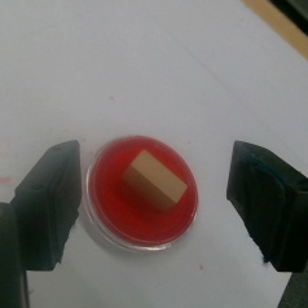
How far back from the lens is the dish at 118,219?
Around 17.0 cm.

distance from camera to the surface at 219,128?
That's 26.1 cm.

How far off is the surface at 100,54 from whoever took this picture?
24.3 cm or so.

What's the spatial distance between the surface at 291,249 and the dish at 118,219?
They're about 11.2 cm apart.

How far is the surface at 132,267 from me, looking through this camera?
The surface at 132,267 sits about 17.6 cm away.

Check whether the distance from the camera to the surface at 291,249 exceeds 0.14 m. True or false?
false

